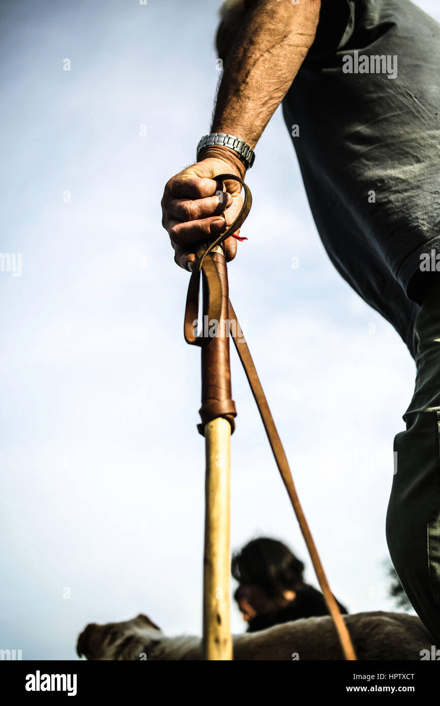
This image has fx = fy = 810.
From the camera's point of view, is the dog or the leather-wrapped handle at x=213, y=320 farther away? dog
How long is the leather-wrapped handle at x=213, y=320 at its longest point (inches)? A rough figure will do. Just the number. 10
